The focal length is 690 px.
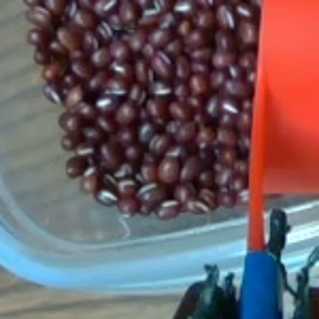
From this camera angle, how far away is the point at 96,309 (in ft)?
0.844

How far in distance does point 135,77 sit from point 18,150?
0.039 m

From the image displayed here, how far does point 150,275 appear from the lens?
6.51 inches

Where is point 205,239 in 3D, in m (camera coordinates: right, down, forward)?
(0.011, 0.018, 0.162)

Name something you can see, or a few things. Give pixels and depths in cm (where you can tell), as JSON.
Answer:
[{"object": "clear tub", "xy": [1, 230]}, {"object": "beans", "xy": [141, 73], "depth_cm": 21.0}]

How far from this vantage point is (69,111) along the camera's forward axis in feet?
0.706

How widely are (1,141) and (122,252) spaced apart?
1.97 inches

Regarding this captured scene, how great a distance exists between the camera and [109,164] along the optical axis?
0.696ft

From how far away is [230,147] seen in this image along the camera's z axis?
0.198 metres

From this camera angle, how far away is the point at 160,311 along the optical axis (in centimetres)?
24.5

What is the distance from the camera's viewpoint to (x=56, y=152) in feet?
0.691

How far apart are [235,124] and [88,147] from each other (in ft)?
0.150

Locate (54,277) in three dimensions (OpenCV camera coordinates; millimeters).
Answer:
(-24, 27, 175)

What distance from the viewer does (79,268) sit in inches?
6.78
